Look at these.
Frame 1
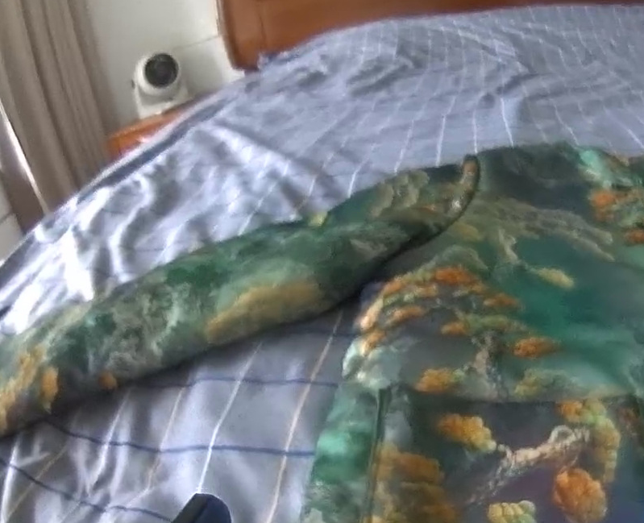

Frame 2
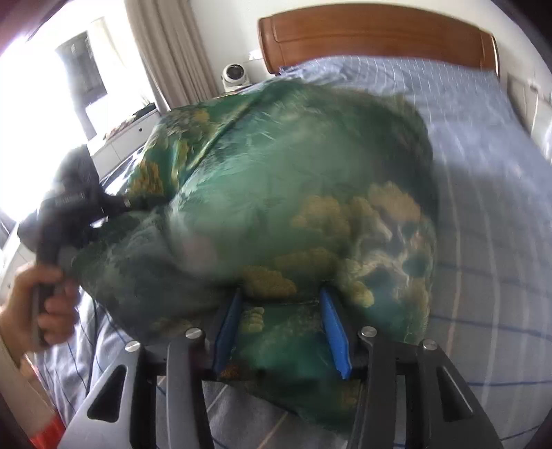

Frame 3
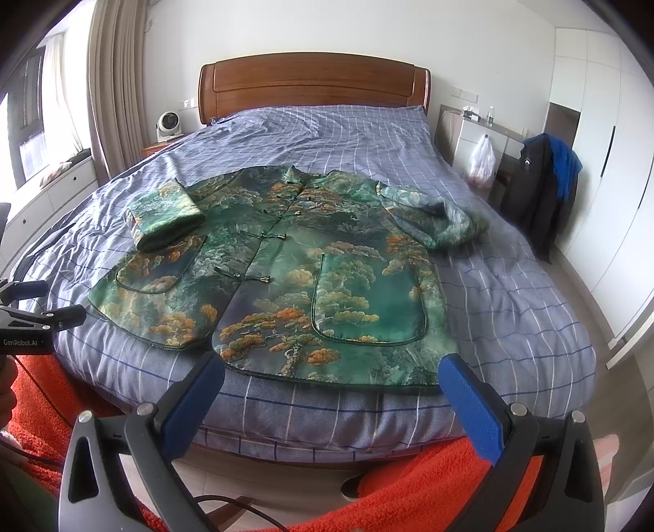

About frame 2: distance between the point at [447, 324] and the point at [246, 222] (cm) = 16
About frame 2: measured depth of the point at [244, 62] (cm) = 152
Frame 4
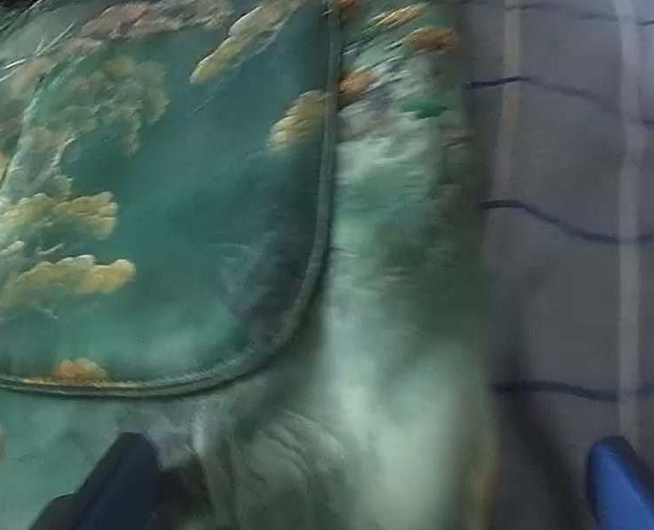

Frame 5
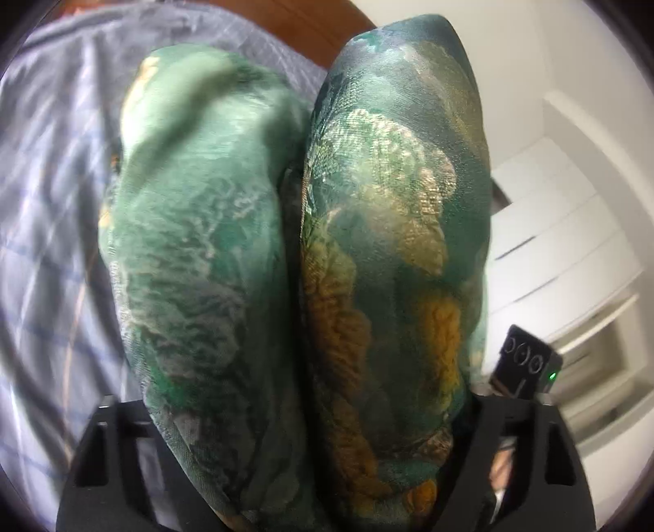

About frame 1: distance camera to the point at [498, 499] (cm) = 20
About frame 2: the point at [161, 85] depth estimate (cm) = 133
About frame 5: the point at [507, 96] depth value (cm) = 140
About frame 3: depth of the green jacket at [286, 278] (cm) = 35
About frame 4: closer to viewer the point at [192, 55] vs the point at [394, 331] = point at [394, 331]
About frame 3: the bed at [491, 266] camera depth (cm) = 45
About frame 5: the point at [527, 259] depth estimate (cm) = 178
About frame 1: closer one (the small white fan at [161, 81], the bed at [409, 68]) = bed
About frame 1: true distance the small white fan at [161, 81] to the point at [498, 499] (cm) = 226
